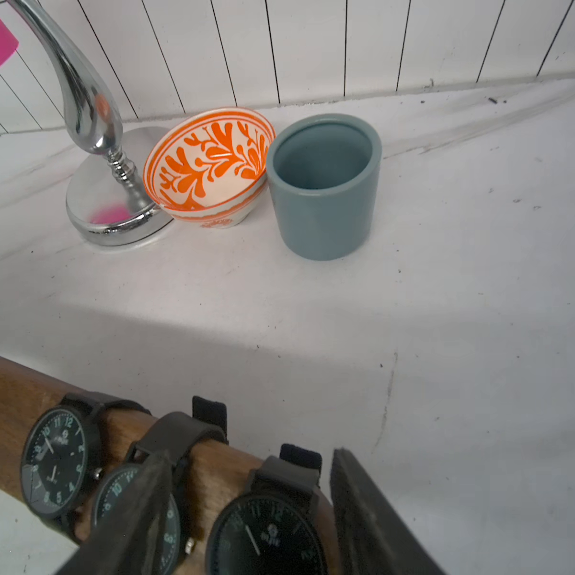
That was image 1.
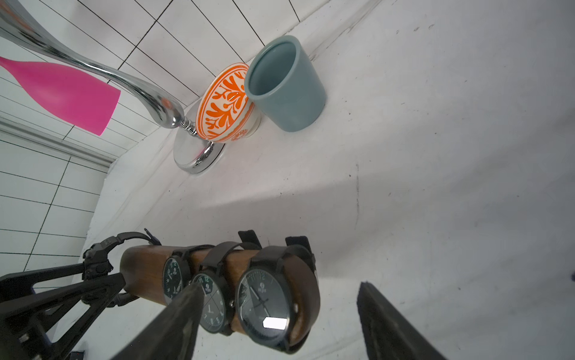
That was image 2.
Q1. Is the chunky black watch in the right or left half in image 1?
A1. left

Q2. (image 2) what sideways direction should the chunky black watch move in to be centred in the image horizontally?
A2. right

